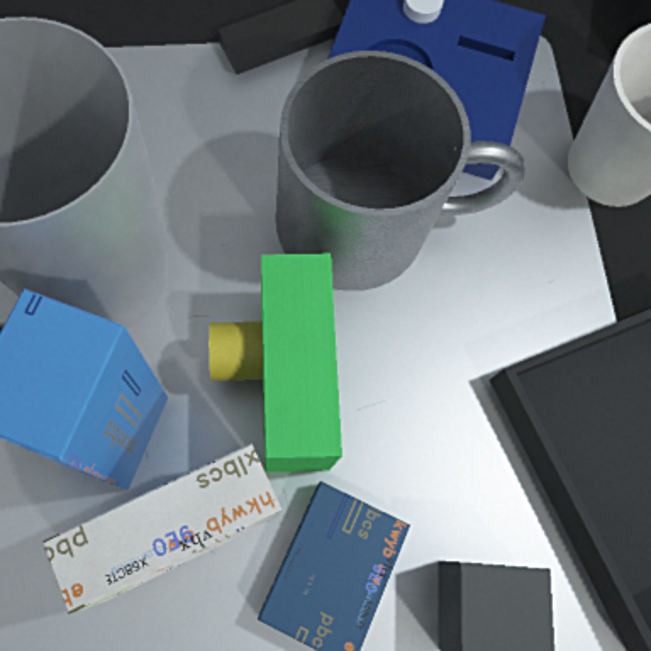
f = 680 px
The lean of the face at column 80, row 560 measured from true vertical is 90°.
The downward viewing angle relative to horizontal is 71°.
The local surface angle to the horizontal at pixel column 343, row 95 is 90°.
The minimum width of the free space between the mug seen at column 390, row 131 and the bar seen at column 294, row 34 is 7.3 cm.
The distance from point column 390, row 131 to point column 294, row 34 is 10.0 cm.
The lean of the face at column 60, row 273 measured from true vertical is 1°.
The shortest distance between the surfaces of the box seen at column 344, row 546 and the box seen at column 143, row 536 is 1.1 cm.
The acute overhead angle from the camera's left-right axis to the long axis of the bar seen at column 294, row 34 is 27°.
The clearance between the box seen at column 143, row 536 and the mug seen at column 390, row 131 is 10.2 cm.
